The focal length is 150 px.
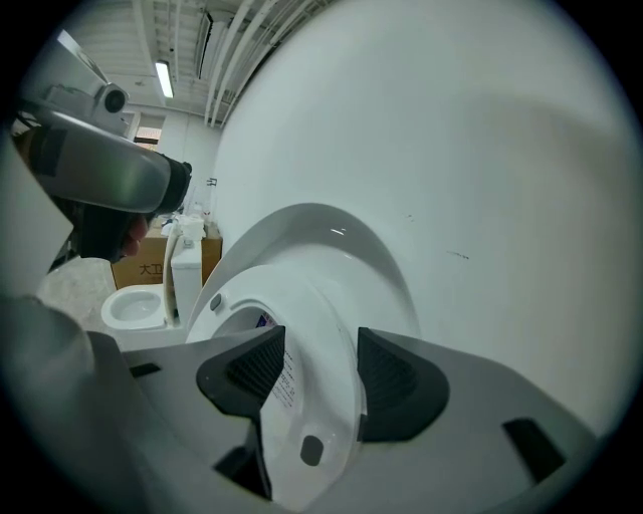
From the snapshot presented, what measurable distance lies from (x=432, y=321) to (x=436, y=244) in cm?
7.9

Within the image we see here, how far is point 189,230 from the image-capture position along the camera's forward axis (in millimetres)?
621

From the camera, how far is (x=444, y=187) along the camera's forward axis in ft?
0.415

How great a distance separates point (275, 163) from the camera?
400 millimetres

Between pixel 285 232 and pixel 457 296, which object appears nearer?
pixel 457 296

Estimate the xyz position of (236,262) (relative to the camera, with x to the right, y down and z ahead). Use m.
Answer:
(-0.151, 0.012, 0.248)

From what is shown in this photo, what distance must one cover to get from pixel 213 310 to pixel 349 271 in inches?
8.11

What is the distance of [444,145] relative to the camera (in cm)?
12.0

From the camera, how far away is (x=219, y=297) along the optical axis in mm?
185

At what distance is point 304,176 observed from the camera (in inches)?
11.56

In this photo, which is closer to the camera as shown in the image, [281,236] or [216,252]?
[281,236]

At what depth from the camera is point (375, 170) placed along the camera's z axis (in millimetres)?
185

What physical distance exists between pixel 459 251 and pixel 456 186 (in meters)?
0.067

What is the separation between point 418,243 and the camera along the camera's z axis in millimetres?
148

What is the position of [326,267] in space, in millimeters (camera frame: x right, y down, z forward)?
(5, 14, 178)

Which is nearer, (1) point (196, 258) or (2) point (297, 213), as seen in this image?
(2) point (297, 213)

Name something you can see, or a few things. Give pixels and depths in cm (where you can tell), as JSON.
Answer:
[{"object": "lid", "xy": [332, 235], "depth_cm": 17.4}, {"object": "seat", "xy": [312, 330]}]

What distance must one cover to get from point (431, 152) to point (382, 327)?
19.8 centimetres
